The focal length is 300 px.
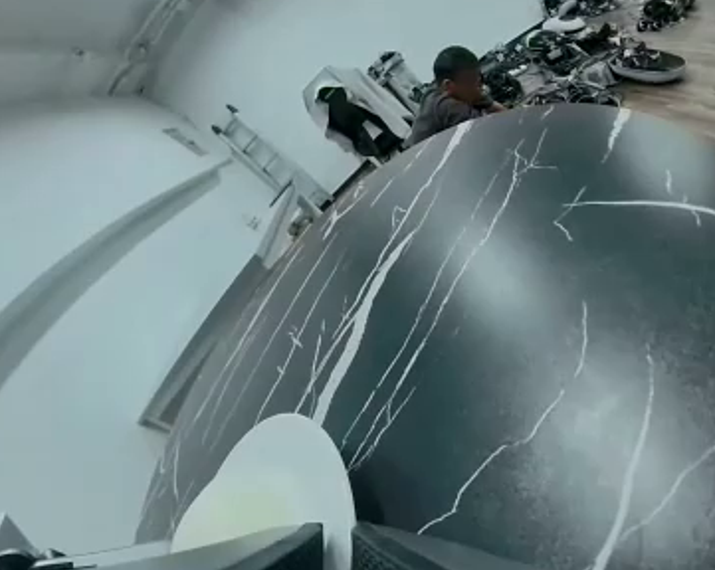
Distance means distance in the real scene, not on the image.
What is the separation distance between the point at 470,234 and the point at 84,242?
185.0 centimetres

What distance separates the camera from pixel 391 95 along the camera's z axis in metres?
2.157

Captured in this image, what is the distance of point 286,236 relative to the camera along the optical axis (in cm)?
101.8

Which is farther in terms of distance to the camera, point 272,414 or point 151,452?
point 151,452

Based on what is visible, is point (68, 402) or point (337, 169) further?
point (337, 169)

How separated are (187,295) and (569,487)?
81.70 inches

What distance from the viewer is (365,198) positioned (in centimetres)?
41.6

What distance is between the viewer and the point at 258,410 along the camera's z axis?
246 mm

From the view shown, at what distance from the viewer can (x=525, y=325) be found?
0.118 m

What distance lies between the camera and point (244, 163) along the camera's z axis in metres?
4.003

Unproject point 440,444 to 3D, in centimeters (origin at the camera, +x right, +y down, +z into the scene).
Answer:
(3.5, 6.2, 10.6)

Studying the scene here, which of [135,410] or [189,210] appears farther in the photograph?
[189,210]

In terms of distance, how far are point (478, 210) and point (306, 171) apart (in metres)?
4.284

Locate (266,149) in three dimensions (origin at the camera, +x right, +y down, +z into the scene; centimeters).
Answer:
(-117.0, -184.7, 394.2)

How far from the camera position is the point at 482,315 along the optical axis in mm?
139

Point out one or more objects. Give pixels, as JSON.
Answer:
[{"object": "table", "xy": [634, 355]}]

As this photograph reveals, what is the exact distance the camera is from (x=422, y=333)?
0.525 ft

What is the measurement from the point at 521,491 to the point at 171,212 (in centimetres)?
279.7
